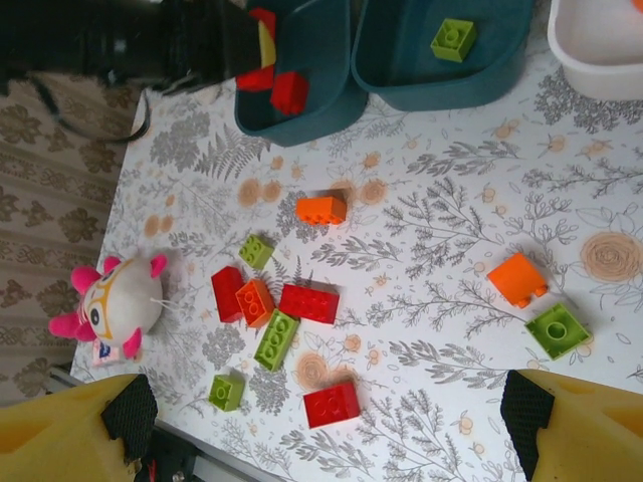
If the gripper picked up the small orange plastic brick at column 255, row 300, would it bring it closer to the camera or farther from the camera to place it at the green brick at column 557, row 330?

Closer

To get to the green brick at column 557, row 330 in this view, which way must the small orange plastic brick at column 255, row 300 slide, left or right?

Right

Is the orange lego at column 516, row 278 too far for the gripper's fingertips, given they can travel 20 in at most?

Nope

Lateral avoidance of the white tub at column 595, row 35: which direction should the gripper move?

Left

